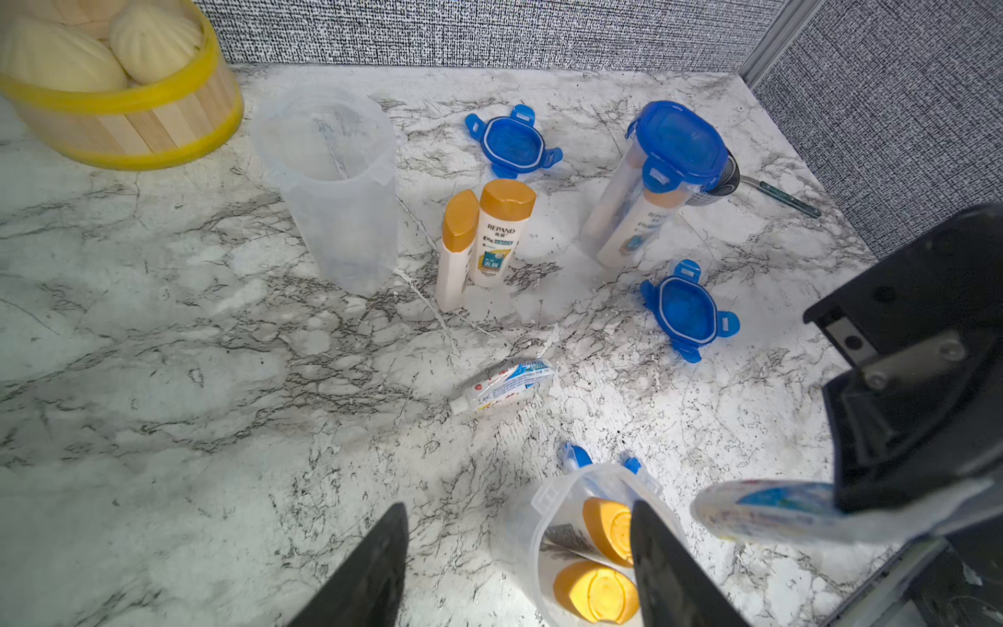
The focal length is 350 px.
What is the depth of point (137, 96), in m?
0.274
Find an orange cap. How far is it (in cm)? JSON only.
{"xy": [461, 207], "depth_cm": 24.3}
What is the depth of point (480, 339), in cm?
33.1
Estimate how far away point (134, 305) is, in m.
0.266
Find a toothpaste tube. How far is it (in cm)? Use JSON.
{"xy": [510, 386], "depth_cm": 31.2}
